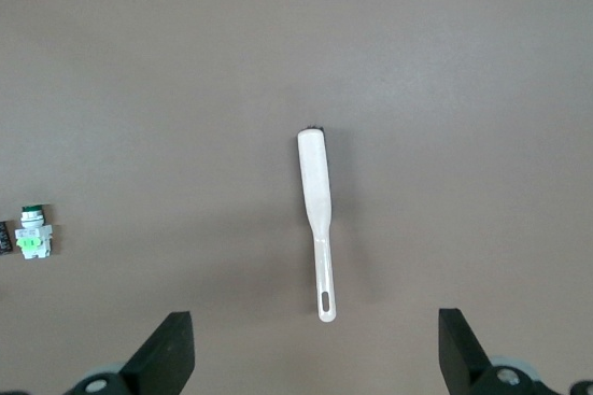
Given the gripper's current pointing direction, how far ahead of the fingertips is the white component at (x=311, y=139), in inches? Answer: 17.3 in
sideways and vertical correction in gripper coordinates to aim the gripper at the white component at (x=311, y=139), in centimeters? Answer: left 3.1 cm, up 4.6 cm
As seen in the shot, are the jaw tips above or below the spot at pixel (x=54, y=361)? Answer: above
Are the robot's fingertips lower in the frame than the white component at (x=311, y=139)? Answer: yes
